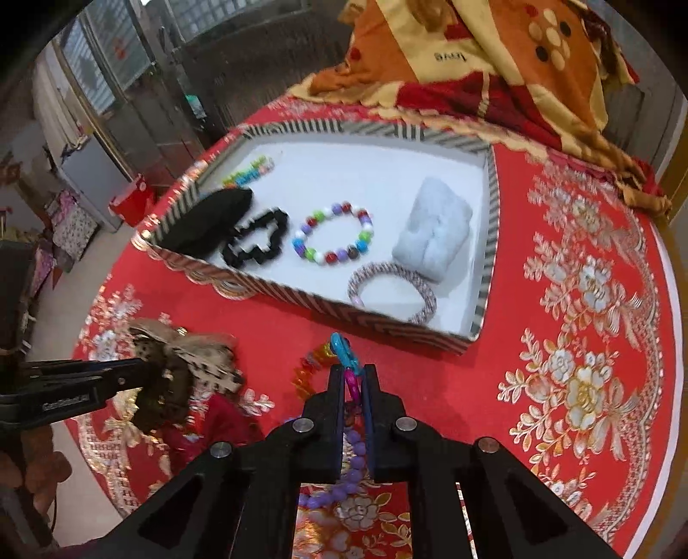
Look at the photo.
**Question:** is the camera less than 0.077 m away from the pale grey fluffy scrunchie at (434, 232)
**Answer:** No.

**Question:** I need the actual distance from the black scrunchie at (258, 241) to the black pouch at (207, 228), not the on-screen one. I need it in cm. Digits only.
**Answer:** 5.4

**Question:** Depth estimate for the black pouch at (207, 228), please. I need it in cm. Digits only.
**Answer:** 22.1

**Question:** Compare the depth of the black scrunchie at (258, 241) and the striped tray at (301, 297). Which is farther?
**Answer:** black scrunchie

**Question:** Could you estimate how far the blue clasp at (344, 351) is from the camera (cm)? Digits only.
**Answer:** 12.6

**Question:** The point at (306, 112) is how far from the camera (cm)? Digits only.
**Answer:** 37.4

